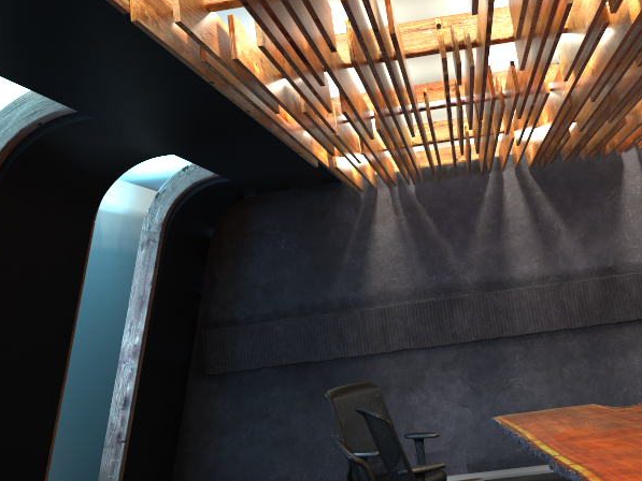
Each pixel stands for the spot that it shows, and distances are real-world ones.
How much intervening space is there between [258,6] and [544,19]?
4.68ft

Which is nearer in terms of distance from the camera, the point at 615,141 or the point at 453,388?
the point at 615,141

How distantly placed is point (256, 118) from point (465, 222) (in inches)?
191

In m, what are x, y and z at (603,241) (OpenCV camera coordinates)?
(2.85, 0.00, 9.67)

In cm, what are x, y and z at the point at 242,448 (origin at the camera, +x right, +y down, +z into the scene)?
(-79, 205, 1012)

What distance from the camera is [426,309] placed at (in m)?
9.88

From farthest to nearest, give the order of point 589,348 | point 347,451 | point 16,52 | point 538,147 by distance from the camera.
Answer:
1. point 589,348
2. point 538,147
3. point 347,451
4. point 16,52

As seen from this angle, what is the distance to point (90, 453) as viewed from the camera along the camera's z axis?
968cm

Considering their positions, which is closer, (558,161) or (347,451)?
(347,451)

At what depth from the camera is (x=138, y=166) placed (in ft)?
34.3

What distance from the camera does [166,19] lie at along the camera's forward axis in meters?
3.74

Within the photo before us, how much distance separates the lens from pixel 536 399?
9711mm

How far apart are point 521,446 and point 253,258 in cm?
324

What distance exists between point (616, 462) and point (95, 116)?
343 centimetres

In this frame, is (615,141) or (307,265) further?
(307,265)

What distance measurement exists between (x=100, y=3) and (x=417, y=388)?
7.05 meters

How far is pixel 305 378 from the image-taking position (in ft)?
33.0

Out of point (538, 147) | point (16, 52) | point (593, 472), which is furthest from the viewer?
point (538, 147)

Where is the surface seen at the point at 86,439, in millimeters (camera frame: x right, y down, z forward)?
(-2245, 1863, 9606)

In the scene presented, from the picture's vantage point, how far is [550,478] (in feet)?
30.8

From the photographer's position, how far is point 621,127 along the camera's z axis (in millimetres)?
7659

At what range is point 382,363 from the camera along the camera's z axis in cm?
995

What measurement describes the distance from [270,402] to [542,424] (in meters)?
3.72
